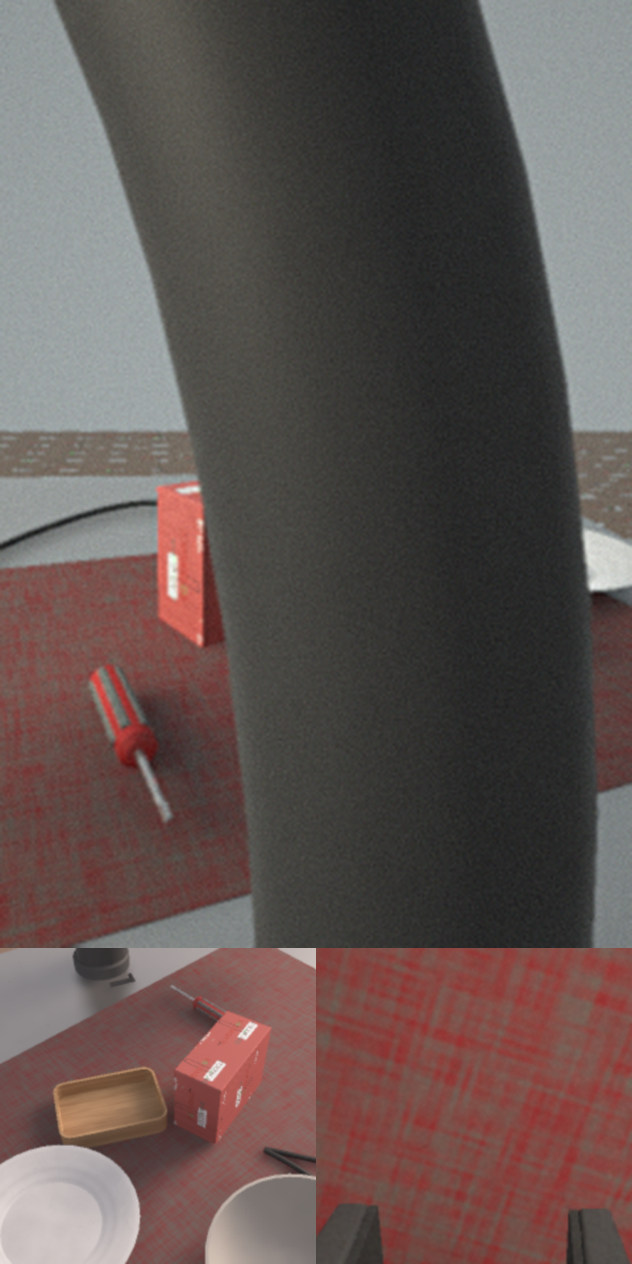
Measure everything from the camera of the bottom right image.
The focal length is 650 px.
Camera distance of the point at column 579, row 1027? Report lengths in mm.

166 millimetres.

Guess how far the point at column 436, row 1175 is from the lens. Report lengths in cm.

18.7 centimetres.

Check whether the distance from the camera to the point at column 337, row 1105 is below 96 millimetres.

No.

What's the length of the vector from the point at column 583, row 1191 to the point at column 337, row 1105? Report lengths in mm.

73 millimetres.

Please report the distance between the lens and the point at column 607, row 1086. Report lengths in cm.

17.1 centimetres.

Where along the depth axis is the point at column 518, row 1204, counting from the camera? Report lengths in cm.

18.8 centimetres.

